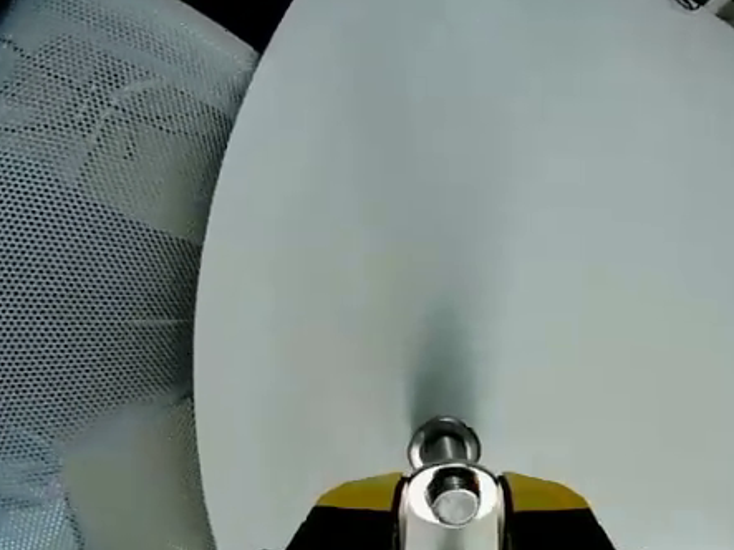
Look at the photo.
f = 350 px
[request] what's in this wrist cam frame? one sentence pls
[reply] A gripper with black and yellow parts and a shiny metal piece in the middle is over a mostly bare, pale surface with a curved edge, with perforated mesh material to the left.
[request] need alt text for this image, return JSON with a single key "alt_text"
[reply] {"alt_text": "Wrist camera view of a black and yellow gripper with a metal centre piece over a pale, curved-edge tabletop, beside grey mesh."}
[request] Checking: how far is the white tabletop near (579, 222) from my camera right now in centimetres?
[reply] 17.0
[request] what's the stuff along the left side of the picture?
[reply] grey perforated mesh material
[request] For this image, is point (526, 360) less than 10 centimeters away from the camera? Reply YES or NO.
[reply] NO
